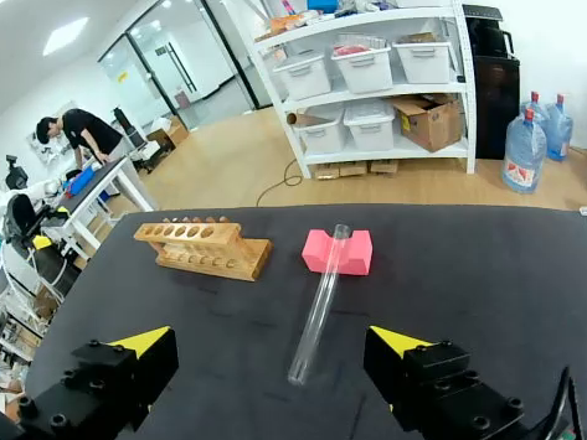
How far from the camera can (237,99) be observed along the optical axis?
13.035 ft

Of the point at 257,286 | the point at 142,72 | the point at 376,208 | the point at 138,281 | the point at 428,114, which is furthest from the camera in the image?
the point at 142,72

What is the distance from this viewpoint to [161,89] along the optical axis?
11.866 feet

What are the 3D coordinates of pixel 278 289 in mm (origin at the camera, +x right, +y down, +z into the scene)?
(-20, 93, 343)

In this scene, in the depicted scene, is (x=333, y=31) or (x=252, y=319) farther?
(x=333, y=31)

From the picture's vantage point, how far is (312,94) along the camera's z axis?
4.588 ft

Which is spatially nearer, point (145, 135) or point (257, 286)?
point (257, 286)

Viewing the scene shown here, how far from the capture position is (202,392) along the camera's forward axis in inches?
10.18

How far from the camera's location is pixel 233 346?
0.30 meters

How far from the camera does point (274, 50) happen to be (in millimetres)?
1471

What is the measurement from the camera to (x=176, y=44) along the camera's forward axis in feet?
11.55

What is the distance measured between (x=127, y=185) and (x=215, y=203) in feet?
2.48

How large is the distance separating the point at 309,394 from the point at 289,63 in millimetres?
1526

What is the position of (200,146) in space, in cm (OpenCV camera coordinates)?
(-125.9, -102.4, 335.3)

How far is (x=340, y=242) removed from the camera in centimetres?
32.3

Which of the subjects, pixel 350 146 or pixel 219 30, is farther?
pixel 219 30

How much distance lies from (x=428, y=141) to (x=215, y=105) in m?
4.06

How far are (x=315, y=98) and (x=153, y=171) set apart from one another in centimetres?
304.0

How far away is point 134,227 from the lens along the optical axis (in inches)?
24.88

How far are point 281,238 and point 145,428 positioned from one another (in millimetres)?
360

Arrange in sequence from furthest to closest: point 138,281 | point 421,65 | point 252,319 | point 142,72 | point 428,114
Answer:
point 142,72 → point 428,114 → point 421,65 → point 138,281 → point 252,319

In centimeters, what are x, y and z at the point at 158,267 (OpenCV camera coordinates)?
(-26.9, 9.1, 46.7)

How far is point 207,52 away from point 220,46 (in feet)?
3.51
